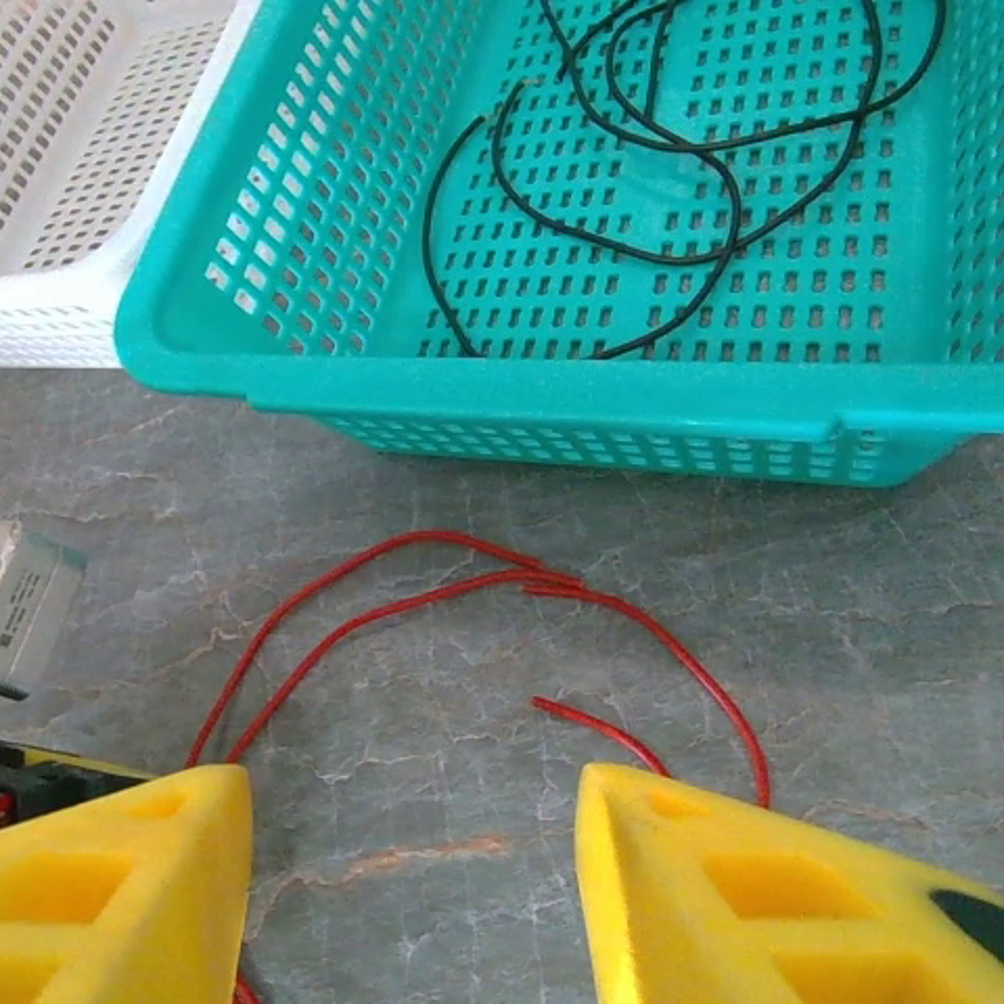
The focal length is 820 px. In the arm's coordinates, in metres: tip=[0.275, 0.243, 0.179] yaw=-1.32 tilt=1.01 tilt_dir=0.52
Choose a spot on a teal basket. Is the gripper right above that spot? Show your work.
Teal basket: pixel (898, 325)
Spot straight below the gripper: (643, 887)
Error right in the picture: about 0.105 m
Error up in the picture: about 0.163 m
Picture right, in the arm's axes = (cos(yaw), sin(yaw)) = (cos(-1.32), sin(-1.32)) = (0.248, -0.969)
Picture up, in the arm's axes = (-sin(yaw), cos(yaw)) = (0.969, 0.248)
Move = error right * picture right + error up * picture up = 0.105 * (0.248, -0.969) + 0.163 * (0.969, 0.248) = (0.184, -0.061) m
Goal = tip + move = (0.275, 0.243) + (0.184, -0.061) = (0.459, 0.182) m
Distance to move = sqrt(0.184^2 + (-0.061)^2) = 0.194 m
Lined up (within 0.02 m)? 0.194 >= 0.02, so no
